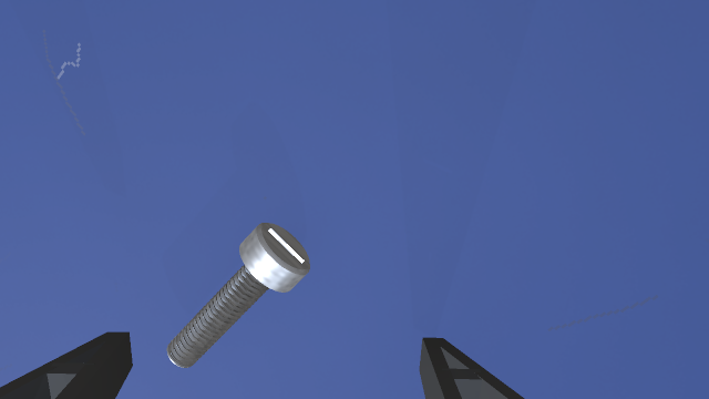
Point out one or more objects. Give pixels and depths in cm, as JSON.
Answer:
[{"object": "bolt", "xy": [267, 265], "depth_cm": 10.3}]

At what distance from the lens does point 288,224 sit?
11.6 centimetres

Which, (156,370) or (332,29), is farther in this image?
(156,370)

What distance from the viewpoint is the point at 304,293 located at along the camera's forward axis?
11.9 centimetres

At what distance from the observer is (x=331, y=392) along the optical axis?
0.123 metres

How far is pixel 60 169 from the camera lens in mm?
123

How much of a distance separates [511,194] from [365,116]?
0.036 meters

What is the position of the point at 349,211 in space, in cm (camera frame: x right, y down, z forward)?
(-0.1, 0.3, 11.3)

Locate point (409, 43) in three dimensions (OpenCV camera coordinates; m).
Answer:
(0.011, -0.032, 0.104)

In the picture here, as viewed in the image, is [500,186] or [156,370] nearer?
[500,186]

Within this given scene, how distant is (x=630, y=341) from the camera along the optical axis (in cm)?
10.9

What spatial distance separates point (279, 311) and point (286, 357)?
1.2 centimetres

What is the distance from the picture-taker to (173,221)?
121 mm

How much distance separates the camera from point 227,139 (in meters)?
0.115

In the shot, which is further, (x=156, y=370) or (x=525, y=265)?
(x=156, y=370)

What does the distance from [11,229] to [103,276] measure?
2.7 centimetres

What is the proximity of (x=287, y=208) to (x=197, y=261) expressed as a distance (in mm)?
27

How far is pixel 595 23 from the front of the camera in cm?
9.8
